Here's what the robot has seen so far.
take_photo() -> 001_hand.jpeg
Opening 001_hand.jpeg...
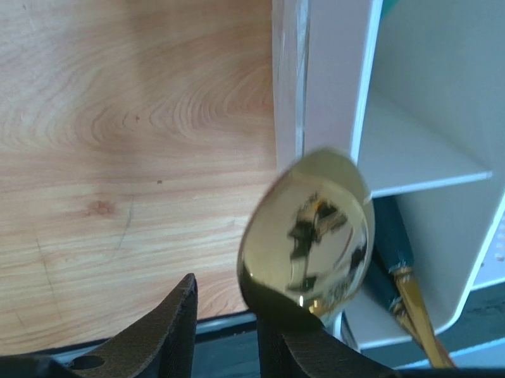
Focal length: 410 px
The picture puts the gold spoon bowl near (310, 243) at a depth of 8.5 cm.
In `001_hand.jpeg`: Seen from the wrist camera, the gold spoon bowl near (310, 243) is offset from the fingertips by 1.8 cm to the right.
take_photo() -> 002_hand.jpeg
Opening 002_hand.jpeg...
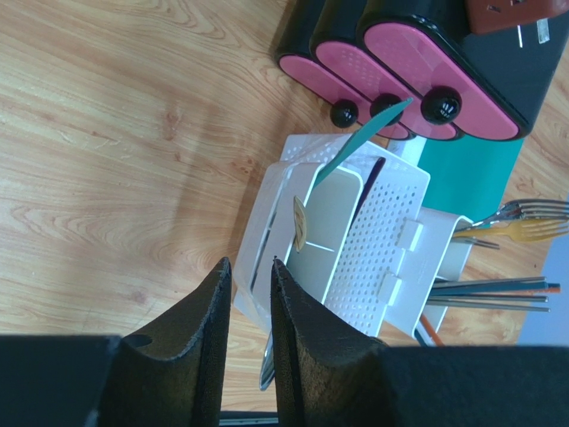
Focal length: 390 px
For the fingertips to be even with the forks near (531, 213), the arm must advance 15.5 cm.
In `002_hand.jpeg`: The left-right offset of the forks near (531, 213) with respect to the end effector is 26.4 cm to the right.
